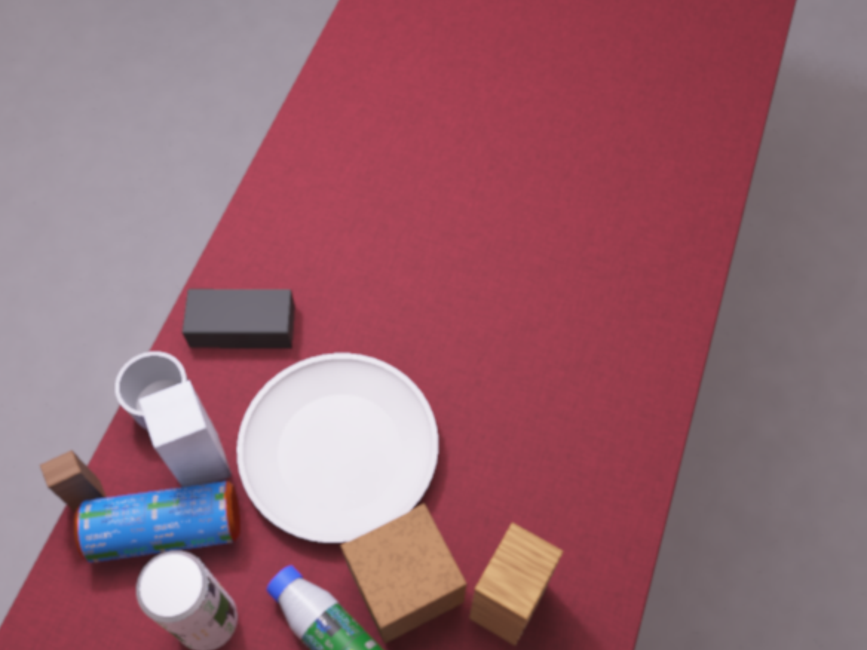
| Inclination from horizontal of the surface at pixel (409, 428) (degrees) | 26 |
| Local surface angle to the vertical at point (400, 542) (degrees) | 90 |
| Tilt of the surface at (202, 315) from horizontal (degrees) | 0 |
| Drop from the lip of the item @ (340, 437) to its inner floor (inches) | 0.8 |
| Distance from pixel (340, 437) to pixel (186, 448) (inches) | 6.2 |
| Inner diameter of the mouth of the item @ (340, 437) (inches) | 6.9 |
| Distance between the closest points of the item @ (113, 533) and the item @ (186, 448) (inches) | 0.2 |
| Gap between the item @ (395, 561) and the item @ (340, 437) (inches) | 0.3 |
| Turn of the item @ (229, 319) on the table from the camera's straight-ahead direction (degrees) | 90 |
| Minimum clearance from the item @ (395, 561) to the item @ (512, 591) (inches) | 0.4 |
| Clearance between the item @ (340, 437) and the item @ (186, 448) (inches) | 0.4 |
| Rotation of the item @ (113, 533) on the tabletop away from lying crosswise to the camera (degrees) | 9 |
